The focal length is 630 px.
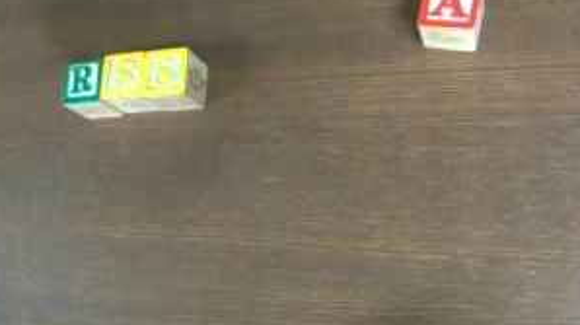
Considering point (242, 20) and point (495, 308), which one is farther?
point (242, 20)

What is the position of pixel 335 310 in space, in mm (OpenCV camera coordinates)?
(25, 84, 358)

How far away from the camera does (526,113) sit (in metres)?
0.353

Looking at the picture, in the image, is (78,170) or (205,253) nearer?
(205,253)

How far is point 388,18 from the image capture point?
1.281 ft

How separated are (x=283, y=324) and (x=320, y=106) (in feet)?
0.434

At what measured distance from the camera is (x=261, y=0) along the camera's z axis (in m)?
0.420

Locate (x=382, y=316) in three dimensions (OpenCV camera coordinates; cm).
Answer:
(5.0, 8.5, 35.0)

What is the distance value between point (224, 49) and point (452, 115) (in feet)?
0.503

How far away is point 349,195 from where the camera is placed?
37.1cm

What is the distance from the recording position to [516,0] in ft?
1.214

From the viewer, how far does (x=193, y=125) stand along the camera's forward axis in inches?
16.26

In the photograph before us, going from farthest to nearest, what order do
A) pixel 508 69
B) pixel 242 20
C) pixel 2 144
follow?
pixel 2 144, pixel 242 20, pixel 508 69

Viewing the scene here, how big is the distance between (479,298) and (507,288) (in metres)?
0.015

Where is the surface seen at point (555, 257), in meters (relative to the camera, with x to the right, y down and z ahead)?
(0.136, 0.049, 0.332)

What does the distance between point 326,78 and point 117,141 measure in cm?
14.9

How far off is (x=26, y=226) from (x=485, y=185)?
1.002 ft

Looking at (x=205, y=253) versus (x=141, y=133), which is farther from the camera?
(x=141, y=133)

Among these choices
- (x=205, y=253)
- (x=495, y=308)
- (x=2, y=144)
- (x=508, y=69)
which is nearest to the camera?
(x=495, y=308)

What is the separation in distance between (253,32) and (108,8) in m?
0.120

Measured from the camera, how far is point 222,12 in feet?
1.399

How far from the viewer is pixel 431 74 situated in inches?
14.73

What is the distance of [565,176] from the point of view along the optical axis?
1.115ft
